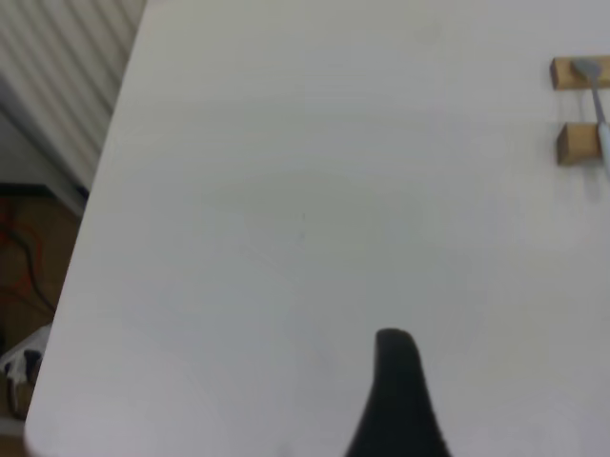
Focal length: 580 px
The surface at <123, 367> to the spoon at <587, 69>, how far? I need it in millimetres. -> 503 mm.
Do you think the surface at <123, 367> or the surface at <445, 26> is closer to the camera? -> The surface at <123, 367>.
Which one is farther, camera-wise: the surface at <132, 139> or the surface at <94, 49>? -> The surface at <94, 49>.
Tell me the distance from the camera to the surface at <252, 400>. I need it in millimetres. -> 482 mm.
